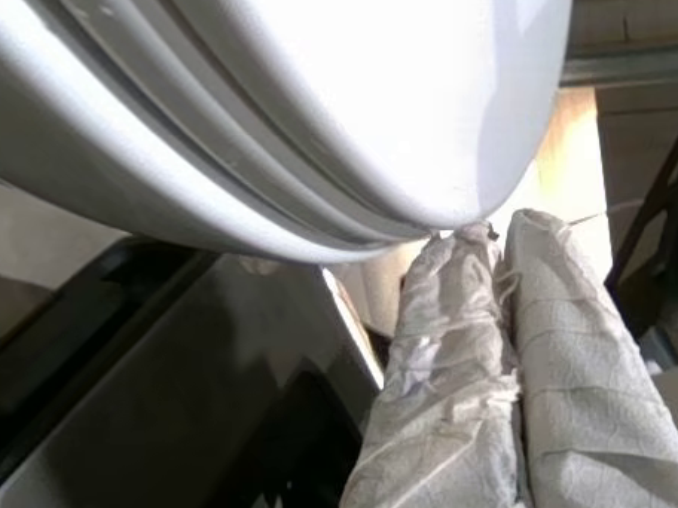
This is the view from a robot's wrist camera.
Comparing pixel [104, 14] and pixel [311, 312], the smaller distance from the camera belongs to pixel [104, 14].
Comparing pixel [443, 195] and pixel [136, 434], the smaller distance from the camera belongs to pixel [443, 195].
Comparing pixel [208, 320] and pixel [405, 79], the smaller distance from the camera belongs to pixel [405, 79].
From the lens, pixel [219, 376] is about 49.2cm away.
